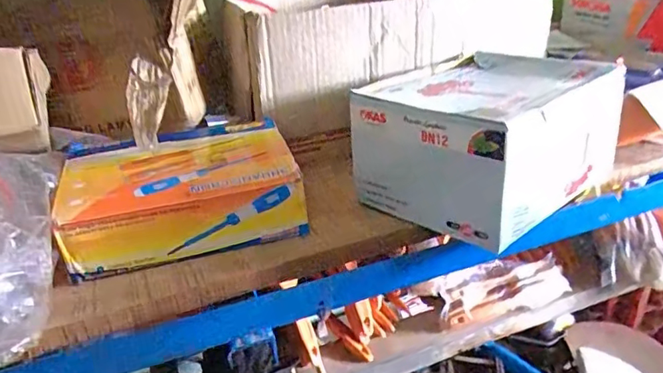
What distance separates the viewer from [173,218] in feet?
1.274

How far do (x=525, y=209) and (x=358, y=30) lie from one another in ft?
0.803

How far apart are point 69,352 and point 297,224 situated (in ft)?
0.602

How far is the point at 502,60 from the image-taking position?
53.4 centimetres

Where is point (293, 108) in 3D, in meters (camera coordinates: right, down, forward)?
(-0.039, -0.079, 0.531)

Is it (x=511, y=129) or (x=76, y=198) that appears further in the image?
(x=76, y=198)

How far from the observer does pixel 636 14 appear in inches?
27.47

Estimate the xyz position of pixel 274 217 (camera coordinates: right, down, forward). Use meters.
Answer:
(-0.045, 0.025, 0.416)

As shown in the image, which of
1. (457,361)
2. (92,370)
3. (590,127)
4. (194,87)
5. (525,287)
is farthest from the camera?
(457,361)

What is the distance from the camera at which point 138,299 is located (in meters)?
0.359

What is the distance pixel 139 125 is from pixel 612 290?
63.1 centimetres

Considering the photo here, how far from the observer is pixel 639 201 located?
0.470 metres

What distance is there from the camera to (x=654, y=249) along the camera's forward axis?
70.7 cm

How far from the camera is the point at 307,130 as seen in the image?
21.73 inches

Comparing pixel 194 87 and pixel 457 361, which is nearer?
pixel 194 87

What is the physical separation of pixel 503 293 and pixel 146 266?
0.460 metres

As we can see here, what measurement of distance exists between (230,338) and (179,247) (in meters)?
0.087

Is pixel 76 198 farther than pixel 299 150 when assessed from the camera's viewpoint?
No

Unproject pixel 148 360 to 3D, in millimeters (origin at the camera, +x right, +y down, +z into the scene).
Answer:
(-121, 115, 347)

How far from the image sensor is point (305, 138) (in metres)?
0.555

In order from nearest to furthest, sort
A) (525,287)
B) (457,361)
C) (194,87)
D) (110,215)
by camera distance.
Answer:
1. (110,215)
2. (194,87)
3. (525,287)
4. (457,361)

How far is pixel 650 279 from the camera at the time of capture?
0.688 m

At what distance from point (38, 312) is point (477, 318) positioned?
19.31 inches
